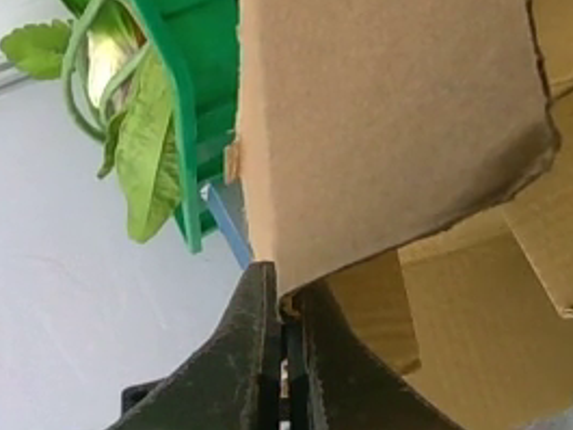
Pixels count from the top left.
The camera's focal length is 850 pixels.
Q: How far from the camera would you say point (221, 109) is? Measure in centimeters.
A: 55.2 cm
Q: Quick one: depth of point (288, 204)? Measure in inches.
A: 4.3 in
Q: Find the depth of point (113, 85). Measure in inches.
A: 26.6 in
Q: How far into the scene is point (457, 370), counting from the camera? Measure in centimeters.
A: 26.7 cm
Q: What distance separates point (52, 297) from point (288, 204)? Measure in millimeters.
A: 797 mm
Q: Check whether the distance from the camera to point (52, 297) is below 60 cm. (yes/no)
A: No
